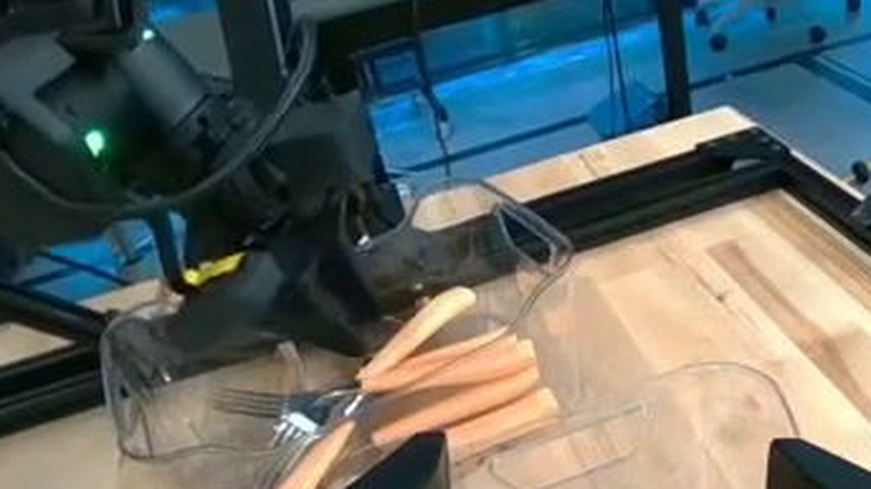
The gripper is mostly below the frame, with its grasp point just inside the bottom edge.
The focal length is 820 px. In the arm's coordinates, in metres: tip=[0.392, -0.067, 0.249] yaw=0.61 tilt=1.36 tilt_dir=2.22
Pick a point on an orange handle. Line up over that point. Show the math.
Orange handle: at (315, 464)
Where the gripper would land: below the image
Error right in the image ≈ -0.197 m
Error up in the image ≈ 0.280 m
Image right, in the arm's axes = (cos(yaw), sin(yaw)) = (cos(0.61), sin(0.61)) = (0.820, 0.573)
Image up, in the arm's axes = (-sin(yaw), cos(yaw)) = (-0.573, 0.820)
Move = error right × image right + error up × image up = -0.197 × (0.820, 0.573) + 0.280 × (-0.573, 0.820) = (-0.322, 0.117) m
Target = tip + move = (0.392, -0.067) + (-0.322, 0.117) = (0.070, 0.050) m
Distance to move = √((-0.322)² + 0.117²) = 0.343 m
Lined up already (within 0.02 m)? 0.343 ≥ 0.02, so no
